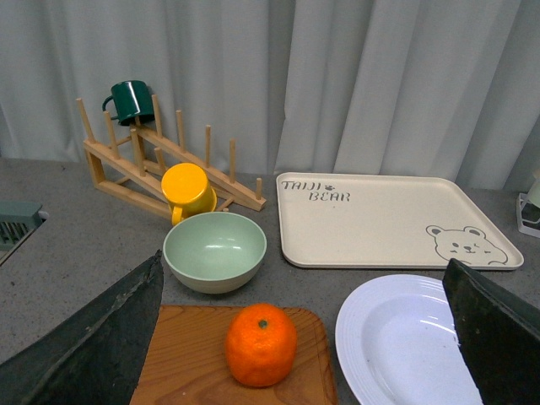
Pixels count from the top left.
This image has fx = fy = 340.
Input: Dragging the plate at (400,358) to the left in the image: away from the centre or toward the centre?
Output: Toward the centre
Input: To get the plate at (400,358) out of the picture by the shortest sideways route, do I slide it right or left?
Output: Right
